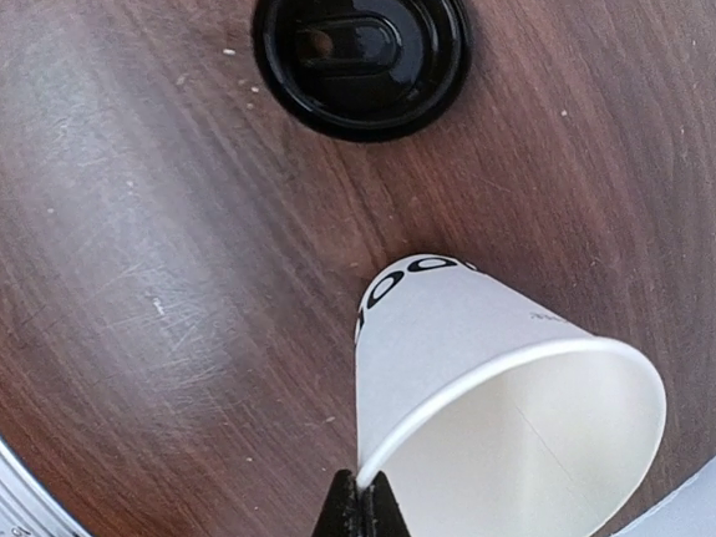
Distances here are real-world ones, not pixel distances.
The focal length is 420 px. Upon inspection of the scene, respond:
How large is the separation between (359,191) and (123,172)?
0.366ft

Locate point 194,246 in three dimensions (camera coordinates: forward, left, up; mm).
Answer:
(186, 76, 10)

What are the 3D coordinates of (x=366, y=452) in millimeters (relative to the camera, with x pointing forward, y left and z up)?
(87, -2, -40)

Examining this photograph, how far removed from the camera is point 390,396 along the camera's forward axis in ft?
0.318

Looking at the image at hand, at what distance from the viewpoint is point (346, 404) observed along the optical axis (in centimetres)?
21.5

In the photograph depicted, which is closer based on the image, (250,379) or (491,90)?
(491,90)

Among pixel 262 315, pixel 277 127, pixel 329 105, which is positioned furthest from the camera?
pixel 262 315

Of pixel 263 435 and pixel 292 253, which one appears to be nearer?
pixel 292 253

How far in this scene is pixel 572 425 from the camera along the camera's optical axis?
0.127 meters

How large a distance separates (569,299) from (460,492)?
12.8cm

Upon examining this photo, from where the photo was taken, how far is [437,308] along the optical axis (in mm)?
125

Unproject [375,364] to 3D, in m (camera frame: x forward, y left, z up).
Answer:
(0.123, -0.005, -0.028)

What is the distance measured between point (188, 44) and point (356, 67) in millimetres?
78

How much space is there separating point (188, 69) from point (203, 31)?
19 millimetres

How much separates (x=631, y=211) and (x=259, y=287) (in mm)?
204

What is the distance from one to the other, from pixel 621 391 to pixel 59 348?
259 millimetres

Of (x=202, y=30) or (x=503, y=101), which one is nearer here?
(x=202, y=30)

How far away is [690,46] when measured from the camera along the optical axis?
17.8 cm

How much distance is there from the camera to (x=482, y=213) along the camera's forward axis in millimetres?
194

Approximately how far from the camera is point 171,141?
0.567ft

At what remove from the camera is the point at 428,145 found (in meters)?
0.184

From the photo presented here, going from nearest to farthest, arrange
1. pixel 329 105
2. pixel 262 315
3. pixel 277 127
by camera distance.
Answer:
1. pixel 329 105
2. pixel 277 127
3. pixel 262 315

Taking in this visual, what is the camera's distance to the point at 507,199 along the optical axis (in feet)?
0.636
